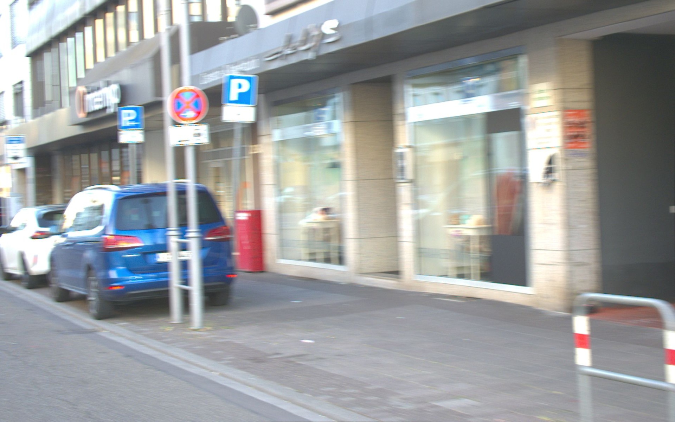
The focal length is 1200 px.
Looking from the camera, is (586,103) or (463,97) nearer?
(586,103)

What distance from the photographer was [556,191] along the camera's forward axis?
1326 centimetres

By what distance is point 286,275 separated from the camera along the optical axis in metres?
19.9

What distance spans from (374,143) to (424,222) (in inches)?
87.6

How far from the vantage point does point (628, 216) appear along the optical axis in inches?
520

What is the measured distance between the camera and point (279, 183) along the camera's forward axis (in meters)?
21.2

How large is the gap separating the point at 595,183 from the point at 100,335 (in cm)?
582

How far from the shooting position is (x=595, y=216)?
512 inches

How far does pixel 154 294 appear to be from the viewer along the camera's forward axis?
15270 mm

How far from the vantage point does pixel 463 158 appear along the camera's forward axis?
16343 mm

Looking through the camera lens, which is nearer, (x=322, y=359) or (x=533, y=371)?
(x=533, y=371)

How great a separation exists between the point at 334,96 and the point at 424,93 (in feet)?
13.3

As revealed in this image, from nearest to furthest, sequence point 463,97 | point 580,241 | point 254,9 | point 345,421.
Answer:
1. point 345,421
2. point 580,241
3. point 463,97
4. point 254,9

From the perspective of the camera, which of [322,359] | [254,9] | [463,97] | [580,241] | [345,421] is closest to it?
[345,421]

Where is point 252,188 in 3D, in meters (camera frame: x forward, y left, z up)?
(27.26, 1.87, 0.42)

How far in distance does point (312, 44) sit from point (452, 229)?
3167mm

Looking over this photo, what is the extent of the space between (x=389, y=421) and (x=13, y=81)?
44.4m

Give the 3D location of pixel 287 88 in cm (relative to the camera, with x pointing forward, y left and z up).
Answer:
(2062, 83, 201)

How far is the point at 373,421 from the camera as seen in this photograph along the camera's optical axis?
8.19 metres

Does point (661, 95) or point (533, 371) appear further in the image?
point (661, 95)

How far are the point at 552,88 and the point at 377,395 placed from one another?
17.7 ft

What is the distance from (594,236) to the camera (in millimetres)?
13027

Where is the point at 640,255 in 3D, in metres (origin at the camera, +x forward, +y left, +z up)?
(13.28, -3.37, -0.54)
